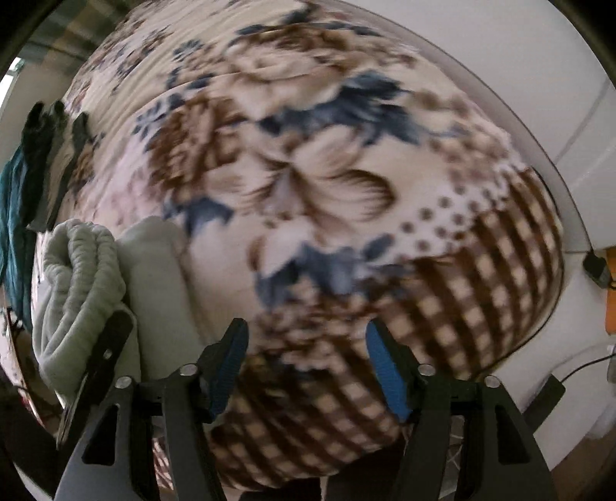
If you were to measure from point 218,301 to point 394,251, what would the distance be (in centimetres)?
14.2

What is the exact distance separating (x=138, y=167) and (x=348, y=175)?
0.705 feet

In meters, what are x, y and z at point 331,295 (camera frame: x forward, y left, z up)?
(0.172, -0.019, -0.025)

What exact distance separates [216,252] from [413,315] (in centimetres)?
16.1

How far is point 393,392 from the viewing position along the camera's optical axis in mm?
75

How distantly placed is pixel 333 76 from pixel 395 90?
5.6 cm

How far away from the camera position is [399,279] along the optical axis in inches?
6.45

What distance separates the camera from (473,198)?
0.499 ft

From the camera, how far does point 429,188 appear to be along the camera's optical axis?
0.520 feet

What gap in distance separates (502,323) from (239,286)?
0.747 feet

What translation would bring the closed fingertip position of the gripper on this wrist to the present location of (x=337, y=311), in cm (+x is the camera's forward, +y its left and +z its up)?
(4.2, -2.2, -0.1)

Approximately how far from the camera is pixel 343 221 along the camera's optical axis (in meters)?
0.17

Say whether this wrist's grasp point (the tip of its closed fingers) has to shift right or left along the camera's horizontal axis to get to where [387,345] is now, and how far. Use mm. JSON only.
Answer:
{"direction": "right", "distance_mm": 33}

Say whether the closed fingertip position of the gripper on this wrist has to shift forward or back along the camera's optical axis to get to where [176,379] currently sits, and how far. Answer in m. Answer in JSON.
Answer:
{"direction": "back", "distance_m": 0.062}

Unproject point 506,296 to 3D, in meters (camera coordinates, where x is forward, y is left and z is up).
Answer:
(0.148, -0.172, -0.030)

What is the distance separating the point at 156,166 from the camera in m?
0.19

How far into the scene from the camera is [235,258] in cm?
18.0

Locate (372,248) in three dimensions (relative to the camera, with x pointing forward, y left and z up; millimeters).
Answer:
(167, -49, 9)

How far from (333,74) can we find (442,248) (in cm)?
17.8

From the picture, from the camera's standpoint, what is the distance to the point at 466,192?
0.503 feet

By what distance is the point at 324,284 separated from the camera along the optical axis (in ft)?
0.56

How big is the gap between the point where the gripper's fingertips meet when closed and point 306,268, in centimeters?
5.4
